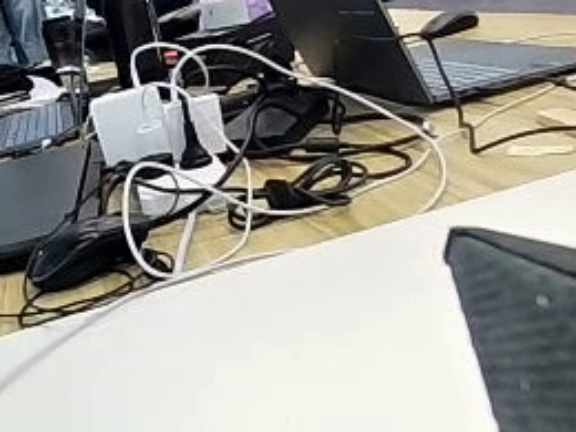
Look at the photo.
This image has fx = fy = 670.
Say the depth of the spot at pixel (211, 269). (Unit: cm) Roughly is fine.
about 54 cm
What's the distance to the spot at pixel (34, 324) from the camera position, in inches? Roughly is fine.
about 19 in
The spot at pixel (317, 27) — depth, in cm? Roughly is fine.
about 94 cm
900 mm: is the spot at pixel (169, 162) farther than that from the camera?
nope
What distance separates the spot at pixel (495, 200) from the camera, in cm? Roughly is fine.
about 58 cm
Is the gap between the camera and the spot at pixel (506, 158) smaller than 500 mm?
nope
